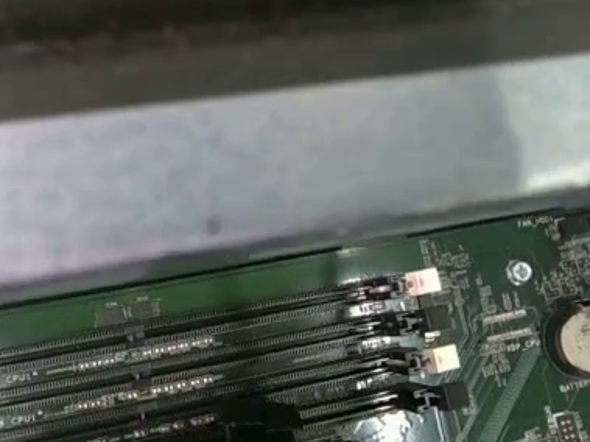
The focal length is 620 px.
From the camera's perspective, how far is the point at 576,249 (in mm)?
209

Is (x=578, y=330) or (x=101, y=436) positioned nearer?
(x=101, y=436)

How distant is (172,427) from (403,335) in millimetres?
69

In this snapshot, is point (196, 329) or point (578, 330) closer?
point (196, 329)

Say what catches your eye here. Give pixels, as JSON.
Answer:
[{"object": "case wall", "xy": [195, 139]}]

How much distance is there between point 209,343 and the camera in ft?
0.563

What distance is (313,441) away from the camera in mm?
175

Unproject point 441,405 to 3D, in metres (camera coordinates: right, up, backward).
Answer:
(0.038, -0.049, -0.170)

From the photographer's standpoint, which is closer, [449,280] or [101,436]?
[101,436]

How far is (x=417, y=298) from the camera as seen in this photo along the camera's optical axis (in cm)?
17.6

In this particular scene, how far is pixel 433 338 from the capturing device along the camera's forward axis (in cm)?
17.4

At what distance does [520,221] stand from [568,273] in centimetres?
2.3

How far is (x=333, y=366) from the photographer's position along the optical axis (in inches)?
7.05

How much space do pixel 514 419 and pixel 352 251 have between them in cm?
7.0

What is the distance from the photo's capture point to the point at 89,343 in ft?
0.536

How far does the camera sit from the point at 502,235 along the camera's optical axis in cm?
20.2

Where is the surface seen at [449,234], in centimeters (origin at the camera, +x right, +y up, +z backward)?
(4.7, -0.4, -19.8)

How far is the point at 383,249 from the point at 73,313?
0.092 metres
